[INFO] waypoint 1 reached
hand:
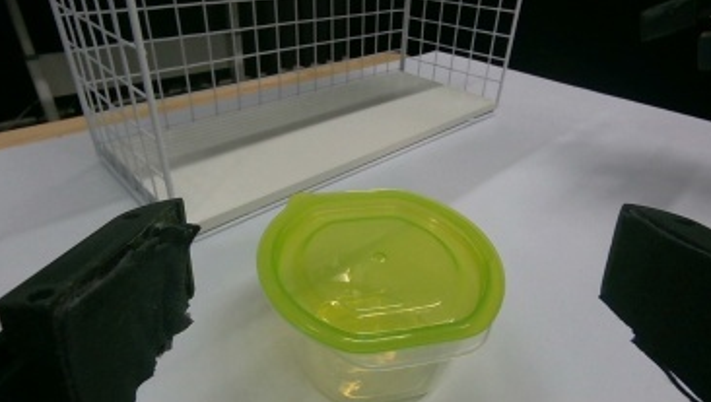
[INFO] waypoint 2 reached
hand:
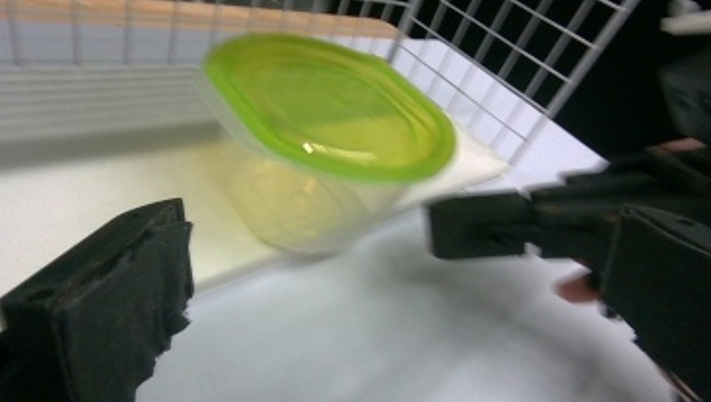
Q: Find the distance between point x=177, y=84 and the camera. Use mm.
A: 246 mm
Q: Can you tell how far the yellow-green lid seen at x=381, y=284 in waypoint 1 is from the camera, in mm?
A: 171 mm
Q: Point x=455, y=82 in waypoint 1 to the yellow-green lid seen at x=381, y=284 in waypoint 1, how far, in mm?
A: 482 mm
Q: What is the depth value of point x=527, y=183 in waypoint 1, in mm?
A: 369 mm
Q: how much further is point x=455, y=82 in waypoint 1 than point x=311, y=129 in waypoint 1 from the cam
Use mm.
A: 184 mm
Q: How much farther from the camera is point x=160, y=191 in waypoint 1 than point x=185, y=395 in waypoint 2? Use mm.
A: 156 mm
